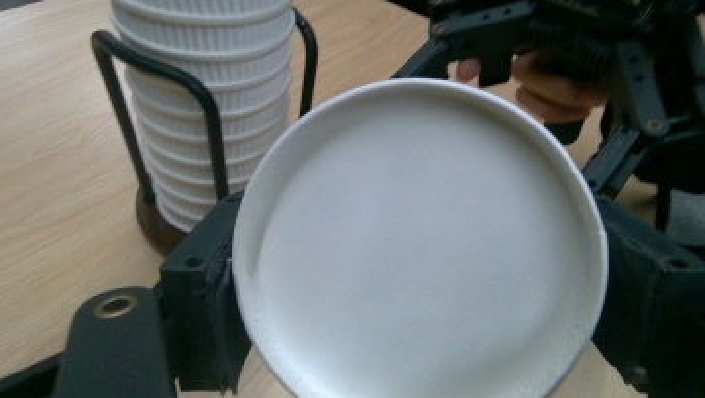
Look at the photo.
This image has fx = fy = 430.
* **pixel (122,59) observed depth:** 0.173 m
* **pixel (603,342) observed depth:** 0.079 m
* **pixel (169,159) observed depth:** 0.216 m
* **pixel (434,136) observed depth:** 0.073 m
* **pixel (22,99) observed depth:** 0.327 m
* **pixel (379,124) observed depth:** 0.074 m
